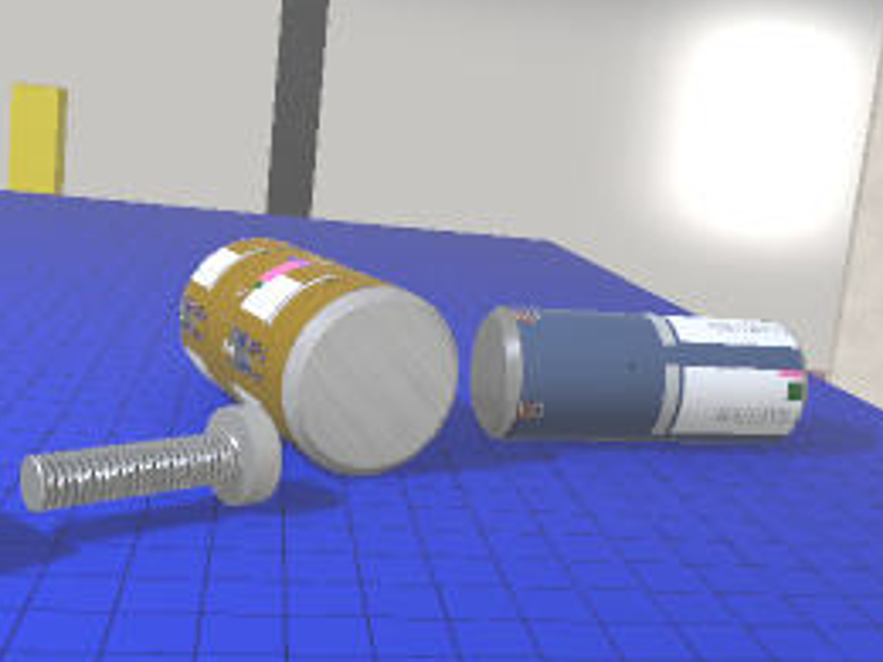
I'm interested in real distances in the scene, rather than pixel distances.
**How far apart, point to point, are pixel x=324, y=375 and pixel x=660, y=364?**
roughly 14.4cm

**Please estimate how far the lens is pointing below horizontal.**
roughly 11 degrees

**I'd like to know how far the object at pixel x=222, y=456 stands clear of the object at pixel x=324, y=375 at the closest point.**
roughly 1.5cm

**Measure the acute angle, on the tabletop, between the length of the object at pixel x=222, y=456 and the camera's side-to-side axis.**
roughly 41 degrees

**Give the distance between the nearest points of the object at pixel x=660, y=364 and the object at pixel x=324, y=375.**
roughly 2.9cm

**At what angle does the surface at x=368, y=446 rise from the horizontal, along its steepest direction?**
roughly 90 degrees

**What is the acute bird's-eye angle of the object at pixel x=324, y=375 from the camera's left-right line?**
roughly 61 degrees

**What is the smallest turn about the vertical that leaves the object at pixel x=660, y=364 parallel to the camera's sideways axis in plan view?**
roughly 15 degrees

